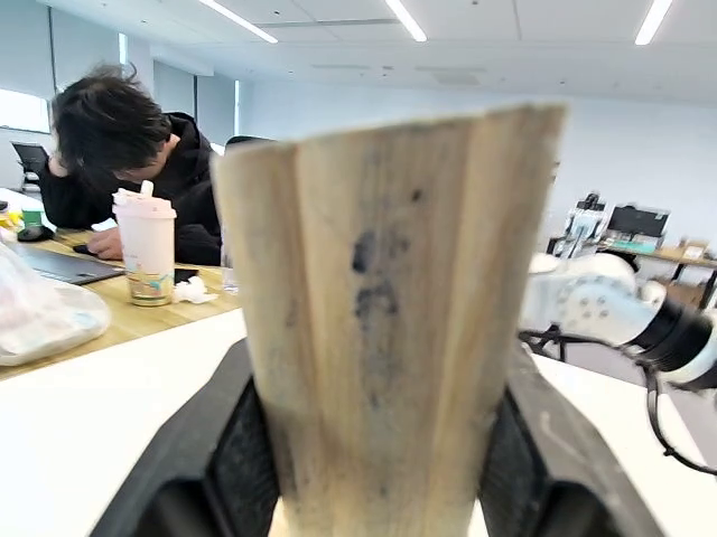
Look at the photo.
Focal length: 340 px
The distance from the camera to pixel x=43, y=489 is 24.8 cm.
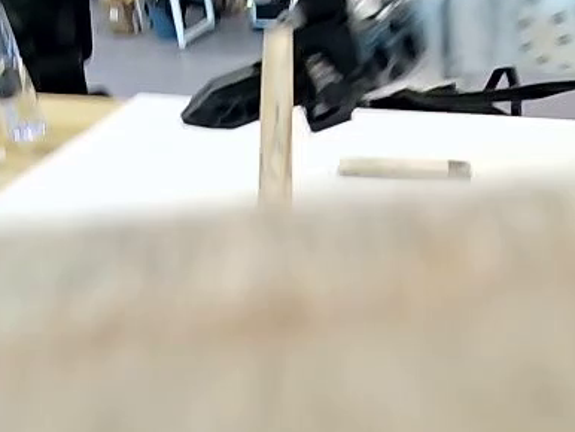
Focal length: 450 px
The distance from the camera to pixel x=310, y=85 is 27.6 cm.
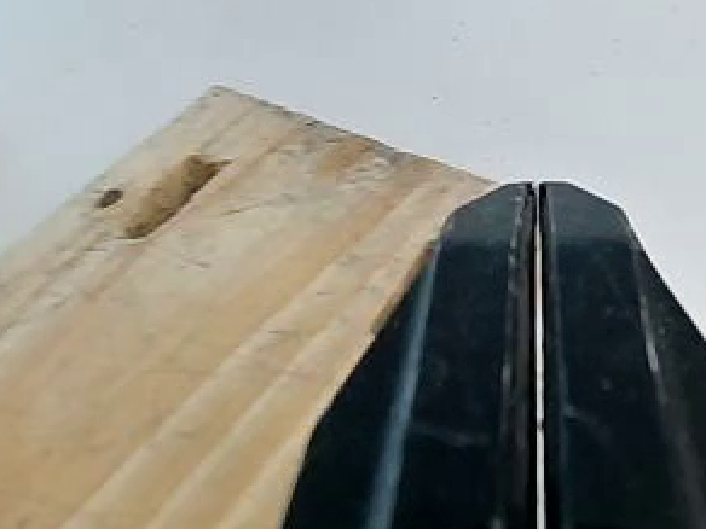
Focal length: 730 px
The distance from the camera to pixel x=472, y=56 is 32.5 cm.
